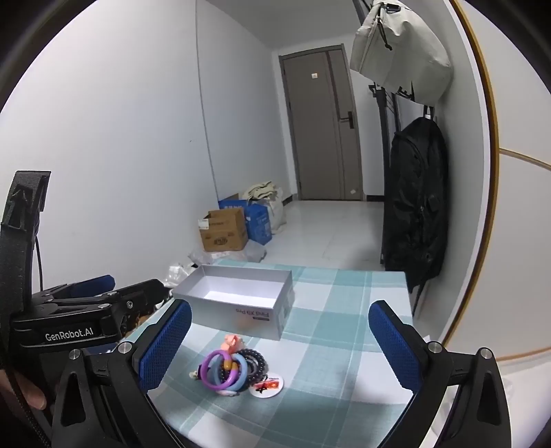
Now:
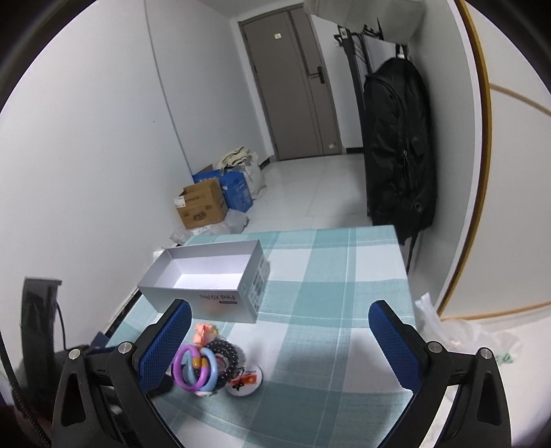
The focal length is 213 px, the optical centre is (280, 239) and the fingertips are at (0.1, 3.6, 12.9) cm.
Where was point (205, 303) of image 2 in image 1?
[239, 317]
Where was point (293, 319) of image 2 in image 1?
[313, 340]
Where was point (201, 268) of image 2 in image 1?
[232, 287]
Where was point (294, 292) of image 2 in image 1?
[315, 318]
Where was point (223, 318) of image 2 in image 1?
[250, 332]
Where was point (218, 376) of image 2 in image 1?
[246, 378]
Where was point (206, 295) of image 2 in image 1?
[242, 309]
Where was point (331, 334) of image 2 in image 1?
[345, 354]
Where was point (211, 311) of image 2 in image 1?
[241, 325]
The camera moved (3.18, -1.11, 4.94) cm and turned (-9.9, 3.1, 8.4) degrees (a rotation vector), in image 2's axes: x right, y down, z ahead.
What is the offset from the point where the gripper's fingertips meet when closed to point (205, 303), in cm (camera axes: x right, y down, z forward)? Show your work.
Match in image 1: (239, 317)
Lens distortion: too large to triangulate
Depth ≈ 24.2 cm
Right of the camera ≈ -9.2 cm
Down from the camera ≈ 7.8 cm
Offset = (right, down, depth) - fingertips = (-9.2, 7.8, 24.2) - (0.1, 3.6, 12.9) = (-9.3, 4.2, 11.3) cm
Would the fingertips close on that exact spot? no
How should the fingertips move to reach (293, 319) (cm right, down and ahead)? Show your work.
Match in image 1: (313, 340)
Lens distortion: too large to triangulate
Depth ≈ 24.1 cm
Right of the camera ≈ 1.6 cm
Down from the camera ≈ 9.5 cm
Offset = (right, down, depth) - fingertips = (1.6, 9.5, 24.1) - (0.1, 3.6, 12.9) = (1.5, 5.9, 11.2) cm
Would the fingertips close on that exact spot? no
